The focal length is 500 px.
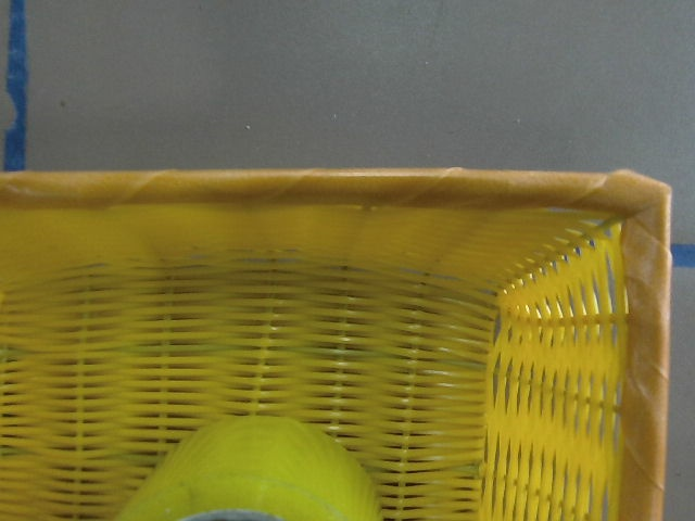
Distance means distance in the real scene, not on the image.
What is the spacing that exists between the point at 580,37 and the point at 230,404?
21.7 centimetres

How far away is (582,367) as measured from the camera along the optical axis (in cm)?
17.5

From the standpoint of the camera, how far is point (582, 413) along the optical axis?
173 millimetres

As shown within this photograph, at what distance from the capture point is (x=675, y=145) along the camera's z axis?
0.217m

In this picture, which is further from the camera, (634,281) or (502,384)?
(502,384)

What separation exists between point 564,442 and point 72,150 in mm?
233

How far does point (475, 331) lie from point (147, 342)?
0.138 m

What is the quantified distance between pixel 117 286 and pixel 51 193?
67 millimetres

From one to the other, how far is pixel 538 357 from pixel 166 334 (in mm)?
151

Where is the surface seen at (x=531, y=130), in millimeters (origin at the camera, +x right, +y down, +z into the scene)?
(79, -56, 218)

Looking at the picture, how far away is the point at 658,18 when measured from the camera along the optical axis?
21.7cm

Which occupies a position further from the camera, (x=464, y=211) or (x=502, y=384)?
(x=502, y=384)

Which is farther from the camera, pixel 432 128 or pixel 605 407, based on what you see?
pixel 432 128

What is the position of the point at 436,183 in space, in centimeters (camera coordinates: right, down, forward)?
(2.6, -2.3, 15.2)

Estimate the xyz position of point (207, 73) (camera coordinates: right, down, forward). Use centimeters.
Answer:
(-6.2, -8.1, 22.0)

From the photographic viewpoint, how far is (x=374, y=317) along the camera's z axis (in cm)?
21.1

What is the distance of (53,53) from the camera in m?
0.221

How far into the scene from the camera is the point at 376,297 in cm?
21.1

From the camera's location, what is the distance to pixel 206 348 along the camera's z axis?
0.694 ft

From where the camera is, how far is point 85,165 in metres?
0.220

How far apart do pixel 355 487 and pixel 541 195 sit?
0.125 meters
